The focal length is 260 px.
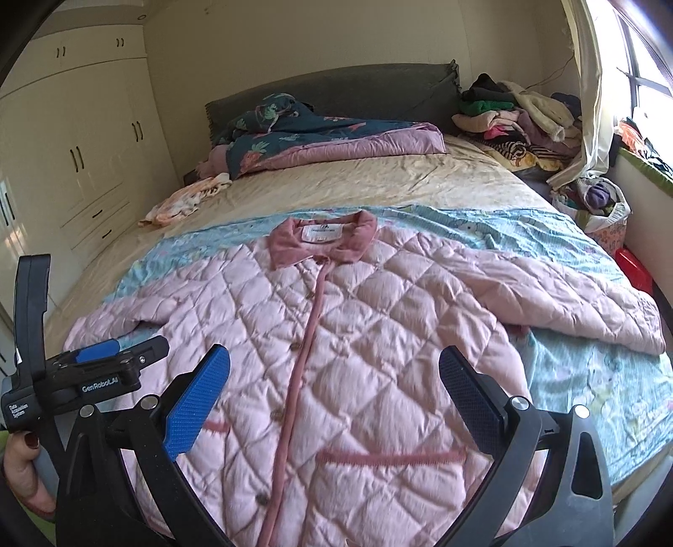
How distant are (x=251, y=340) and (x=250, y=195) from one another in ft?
2.742

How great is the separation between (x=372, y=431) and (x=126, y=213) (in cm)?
263.3

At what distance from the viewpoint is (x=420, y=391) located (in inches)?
9.34

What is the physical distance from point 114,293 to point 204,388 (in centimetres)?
77.6

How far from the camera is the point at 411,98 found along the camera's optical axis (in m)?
1.569

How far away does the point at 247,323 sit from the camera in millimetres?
369

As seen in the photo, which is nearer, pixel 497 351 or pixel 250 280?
pixel 497 351

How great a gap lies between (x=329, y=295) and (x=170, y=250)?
624 millimetres

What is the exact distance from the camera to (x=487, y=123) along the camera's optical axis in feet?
3.863

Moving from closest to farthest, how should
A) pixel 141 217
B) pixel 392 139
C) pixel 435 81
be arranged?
pixel 392 139, pixel 435 81, pixel 141 217

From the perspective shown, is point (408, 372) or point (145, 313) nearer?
point (408, 372)

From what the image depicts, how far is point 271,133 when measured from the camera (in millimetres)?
1353

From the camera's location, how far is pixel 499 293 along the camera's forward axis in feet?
1.004

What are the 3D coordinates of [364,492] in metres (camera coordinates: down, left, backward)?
(0.191, -0.026, -0.166)

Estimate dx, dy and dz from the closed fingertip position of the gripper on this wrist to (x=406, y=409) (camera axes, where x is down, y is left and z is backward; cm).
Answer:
(9.6, -7.0, -9.6)

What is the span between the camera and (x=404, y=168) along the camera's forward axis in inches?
38.27

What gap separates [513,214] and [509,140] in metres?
1.092

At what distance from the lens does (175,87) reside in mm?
1748

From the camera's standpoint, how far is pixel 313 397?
25.5 cm

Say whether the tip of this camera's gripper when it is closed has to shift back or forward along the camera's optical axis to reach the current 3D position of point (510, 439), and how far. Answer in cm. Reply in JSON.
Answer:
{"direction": "back", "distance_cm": 8.0}

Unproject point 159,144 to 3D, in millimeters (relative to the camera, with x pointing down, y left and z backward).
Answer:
(-1441, 1930, -2075)

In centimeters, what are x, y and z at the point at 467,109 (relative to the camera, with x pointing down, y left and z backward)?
(-119.5, -95.0, -138.7)

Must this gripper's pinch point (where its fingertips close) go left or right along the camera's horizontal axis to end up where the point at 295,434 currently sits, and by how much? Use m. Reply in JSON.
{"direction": "left", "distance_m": 0.041}

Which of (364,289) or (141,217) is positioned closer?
(364,289)

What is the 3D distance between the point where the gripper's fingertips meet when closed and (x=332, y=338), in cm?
19.9

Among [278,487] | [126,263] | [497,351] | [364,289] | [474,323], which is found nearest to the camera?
[278,487]

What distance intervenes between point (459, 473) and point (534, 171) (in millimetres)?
1749
